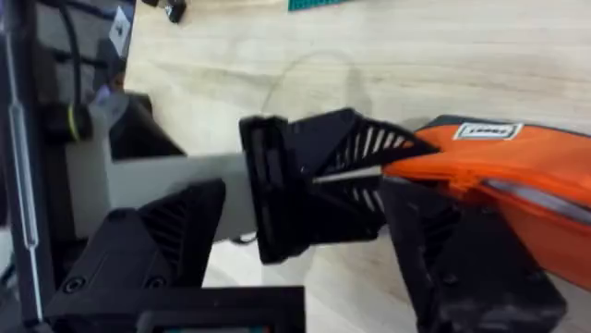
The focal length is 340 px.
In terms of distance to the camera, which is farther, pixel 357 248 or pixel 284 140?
pixel 357 248

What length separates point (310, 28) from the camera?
1.298 feet

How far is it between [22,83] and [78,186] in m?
0.051

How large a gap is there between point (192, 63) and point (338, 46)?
302mm

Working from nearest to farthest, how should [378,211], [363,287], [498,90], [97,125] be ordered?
[97,125], [378,211], [498,90], [363,287]

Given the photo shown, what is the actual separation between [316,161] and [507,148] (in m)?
0.114

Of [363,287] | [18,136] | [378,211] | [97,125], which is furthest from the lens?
[363,287]

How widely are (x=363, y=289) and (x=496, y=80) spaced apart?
22.0cm

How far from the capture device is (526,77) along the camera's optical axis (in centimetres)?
25.1

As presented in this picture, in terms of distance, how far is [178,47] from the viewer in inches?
23.71

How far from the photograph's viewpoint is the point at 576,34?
23.3 cm

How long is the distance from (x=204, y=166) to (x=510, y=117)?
0.744ft

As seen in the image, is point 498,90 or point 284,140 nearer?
point 284,140

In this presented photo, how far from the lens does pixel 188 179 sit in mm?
204

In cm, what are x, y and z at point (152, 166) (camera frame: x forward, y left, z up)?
(18.9, 8.2, -0.3)

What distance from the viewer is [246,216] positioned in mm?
224

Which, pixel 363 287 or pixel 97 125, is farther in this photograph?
pixel 363 287

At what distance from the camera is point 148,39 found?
685 millimetres

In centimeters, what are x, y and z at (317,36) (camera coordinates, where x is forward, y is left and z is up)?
(38.9, -2.0, 14.4)

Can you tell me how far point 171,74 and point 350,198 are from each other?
0.506 m

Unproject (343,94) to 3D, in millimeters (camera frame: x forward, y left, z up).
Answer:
(359, -47, 71)

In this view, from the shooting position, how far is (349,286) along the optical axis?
1.120 feet

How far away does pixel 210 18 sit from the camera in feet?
1.769
